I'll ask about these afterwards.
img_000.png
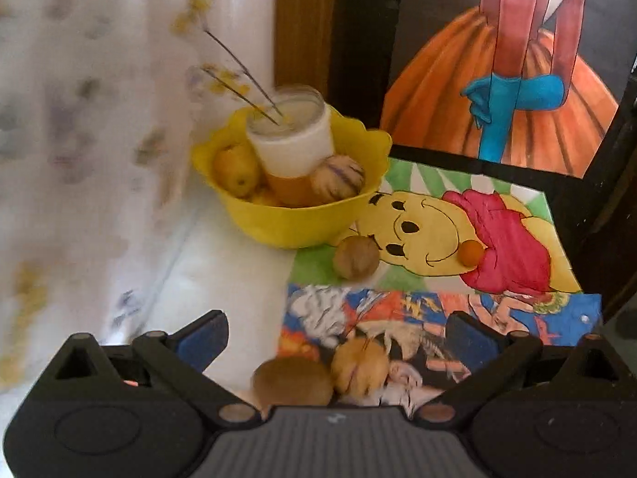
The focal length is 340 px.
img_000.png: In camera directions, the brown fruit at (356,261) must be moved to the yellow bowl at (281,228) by 73 mm left, 33 mm up and 7 mm back.
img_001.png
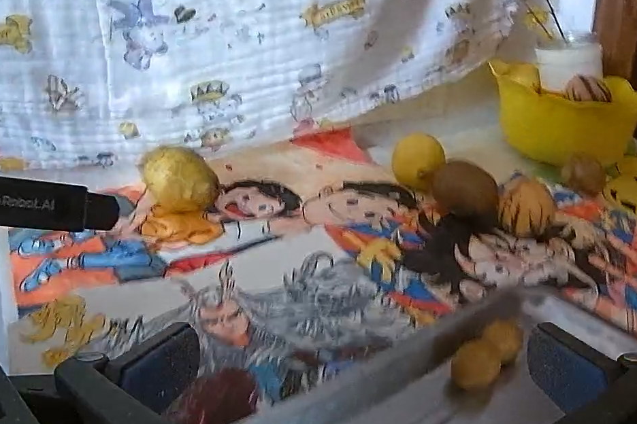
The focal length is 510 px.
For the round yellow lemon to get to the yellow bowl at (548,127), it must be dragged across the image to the right.
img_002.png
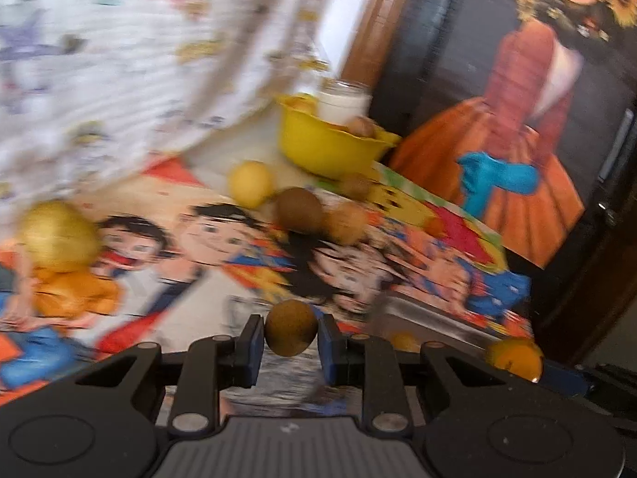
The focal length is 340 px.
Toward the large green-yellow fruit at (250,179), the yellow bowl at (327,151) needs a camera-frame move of 99 mm left, 66 mm down and 122 mm back.
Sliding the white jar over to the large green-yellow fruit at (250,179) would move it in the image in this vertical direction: down.
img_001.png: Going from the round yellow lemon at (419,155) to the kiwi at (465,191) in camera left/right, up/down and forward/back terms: 36 mm right, 36 mm down and 38 mm back.
